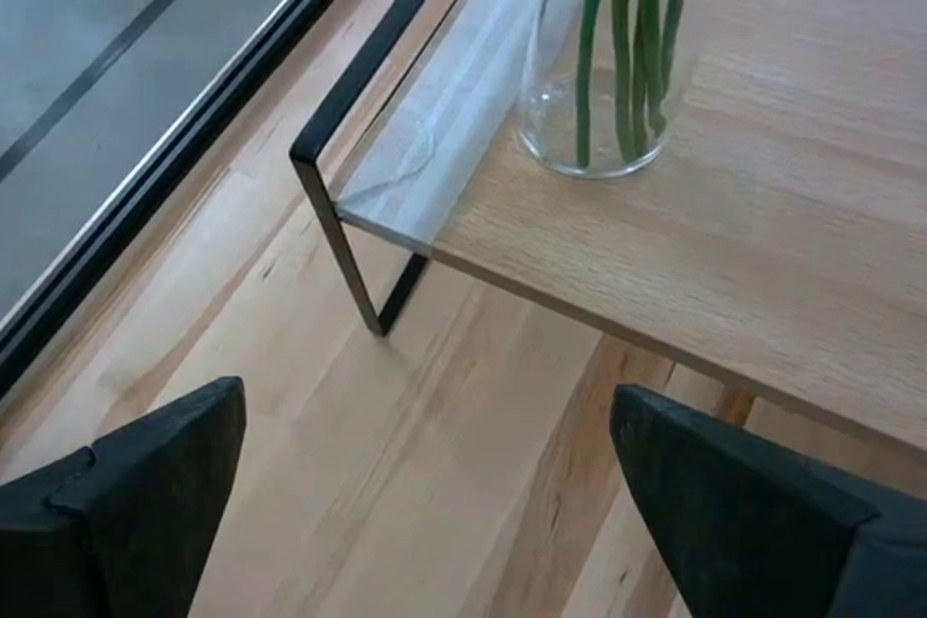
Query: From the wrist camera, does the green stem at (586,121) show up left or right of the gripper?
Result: right
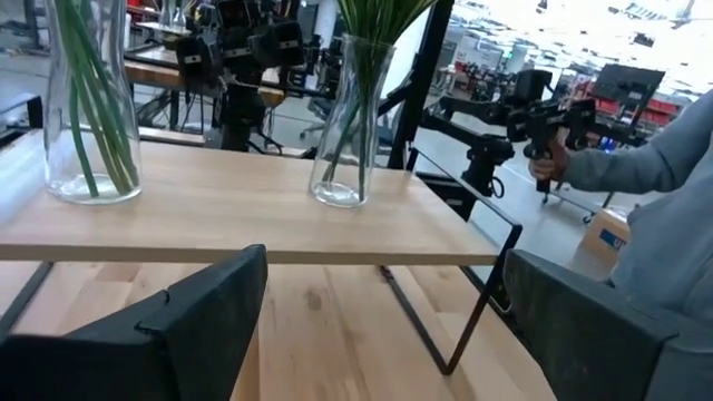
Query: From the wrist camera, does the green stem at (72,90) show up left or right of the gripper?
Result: left
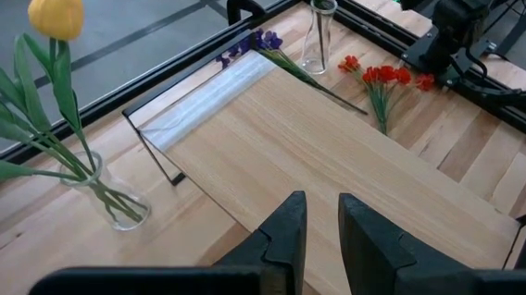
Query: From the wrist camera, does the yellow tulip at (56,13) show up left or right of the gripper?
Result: left
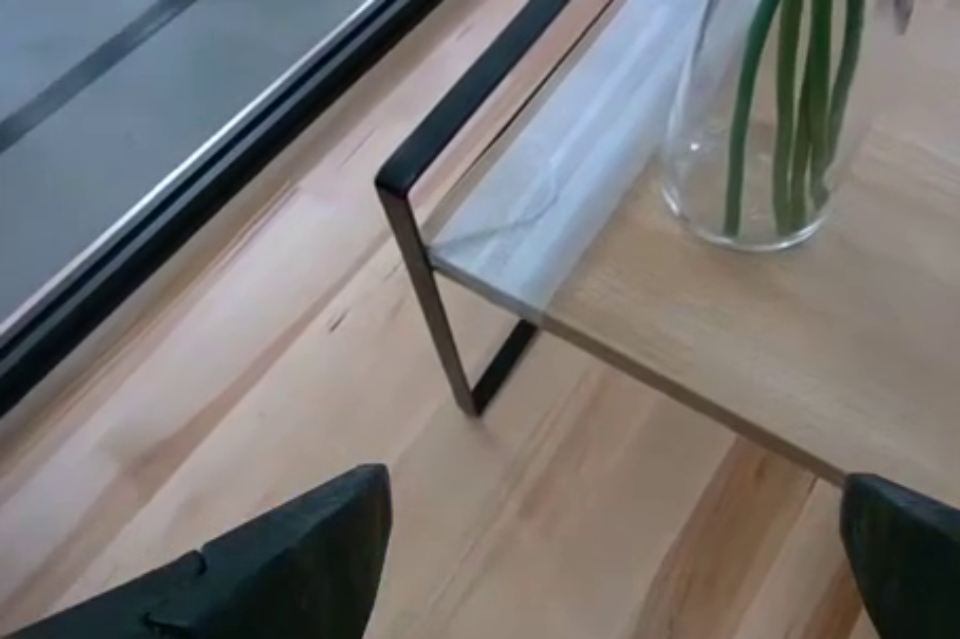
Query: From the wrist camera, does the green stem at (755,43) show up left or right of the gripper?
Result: right
